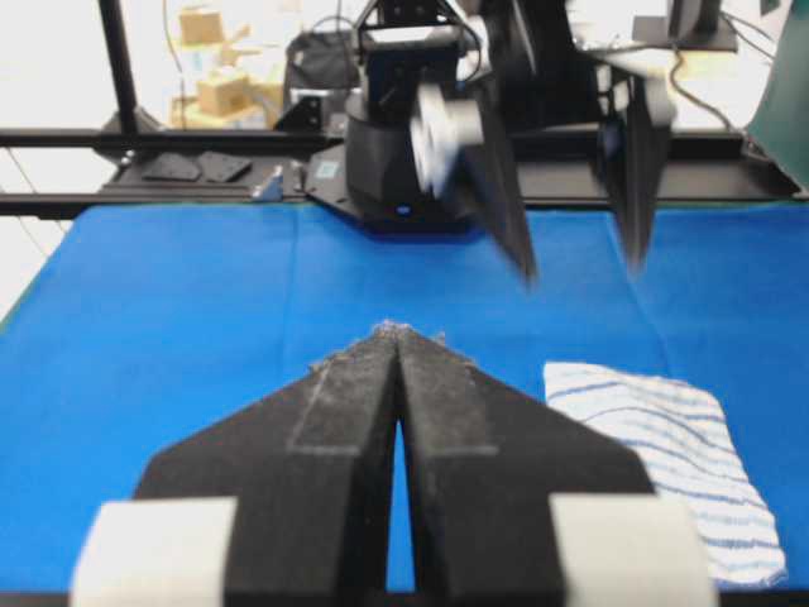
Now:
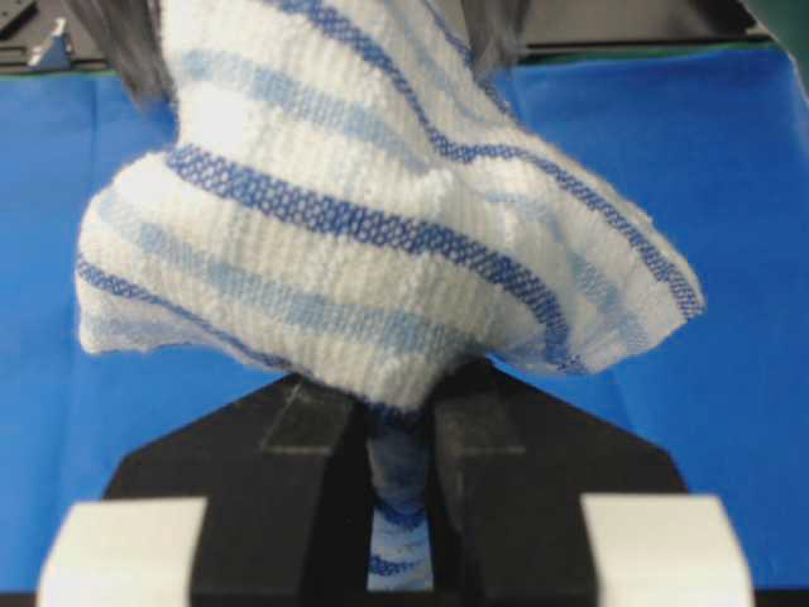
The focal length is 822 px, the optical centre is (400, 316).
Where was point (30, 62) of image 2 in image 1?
[253, 195]
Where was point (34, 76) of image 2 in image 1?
[253, 204]
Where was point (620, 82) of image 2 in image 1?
[690, 224]
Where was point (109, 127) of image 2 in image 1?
[306, 238]
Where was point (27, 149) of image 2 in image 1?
[249, 248]
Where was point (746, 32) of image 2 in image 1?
[793, 195]
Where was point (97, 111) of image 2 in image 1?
[298, 228]
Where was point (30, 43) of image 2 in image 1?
[252, 184]
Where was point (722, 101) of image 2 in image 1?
[772, 240]
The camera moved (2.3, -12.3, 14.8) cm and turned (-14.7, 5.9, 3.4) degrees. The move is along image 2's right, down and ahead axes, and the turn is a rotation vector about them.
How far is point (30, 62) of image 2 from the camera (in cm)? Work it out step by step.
Match in image 1: (253, 195)
Lens distortion: small
Without the rotation = (253, 195) rotated by (14.7, -5.9, -3.4) degrees = (134, -28)
Shift in x = 134 - 30 = 104 px
Pixels from centre = 134 - 400 = -266 px
Depth = (focal length * move right - pixels from centre * move ahead) / shift = (822 * 2.3 - (-266) * 14.8) / 104 = (1890.6 - (-3936.8)) / 104 = 5827.4 / 104 = 56.0 cm
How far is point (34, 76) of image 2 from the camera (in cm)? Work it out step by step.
Match in image 1: (253, 204)
Lens distortion: small
Without the rotation = (253, 204) rotated by (14.7, -5.9, -3.4) degrees = (135, -17)
Shift in x = 135 - 34 = 101 px
Pixels from centre = 135 - 400 = -265 px
Depth = (focal length * move right - pixels from centre * move ahead) / shift = (822 * 2.3 - (-265) * 14.8) / 101 = (1890.6 - (-3922)) / 101 = 5812.6 / 101 = 57.6 cm
